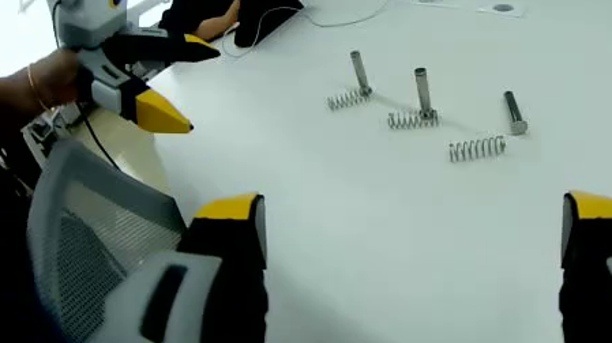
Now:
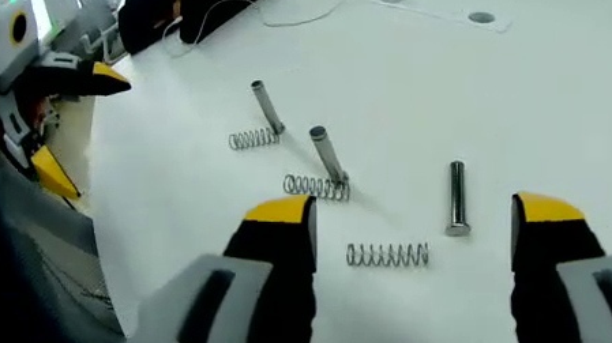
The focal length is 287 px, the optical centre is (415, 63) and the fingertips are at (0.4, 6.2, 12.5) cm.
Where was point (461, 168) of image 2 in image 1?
[511, 95]
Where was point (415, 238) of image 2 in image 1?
[492, 135]
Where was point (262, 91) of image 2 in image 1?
[357, 60]
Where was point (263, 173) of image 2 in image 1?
[364, 119]
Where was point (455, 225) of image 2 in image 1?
[517, 123]
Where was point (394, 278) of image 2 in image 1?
[483, 162]
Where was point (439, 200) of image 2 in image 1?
[501, 115]
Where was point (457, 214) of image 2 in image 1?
[516, 118]
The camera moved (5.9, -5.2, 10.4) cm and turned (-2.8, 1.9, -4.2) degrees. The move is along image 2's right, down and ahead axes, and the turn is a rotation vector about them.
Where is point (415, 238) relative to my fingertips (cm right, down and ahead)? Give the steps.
Same point in image 1: (492, 135)
Lens distortion: too large to triangulate
Estimated depth ~ 16.6 cm
Right of the camera ~ 0.0 cm
Down from the camera ~ 11.8 cm
From the fingertips = (right, down, depth) - fingertips = (0.0, 11.8, 16.6) - (0.4, 6.2, 12.5) = (-0.4, 5.6, 4.1) cm
Is that point where the fingertips would close? no
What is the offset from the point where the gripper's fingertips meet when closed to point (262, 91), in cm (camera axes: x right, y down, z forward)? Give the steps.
Same point in image 1: (357, 60)
Lens distortion: too large to triangulate
Estimated depth ~ 22.7 cm
Right of the camera ~ -13.5 cm
Down from the camera ~ 2.5 cm
From the fingertips = (right, down, depth) - fingertips = (-13.5, 2.5, 22.7) - (0.4, 6.2, 12.5) = (-13.9, -3.7, 10.2) cm
Is that point where the fingertips would close? no
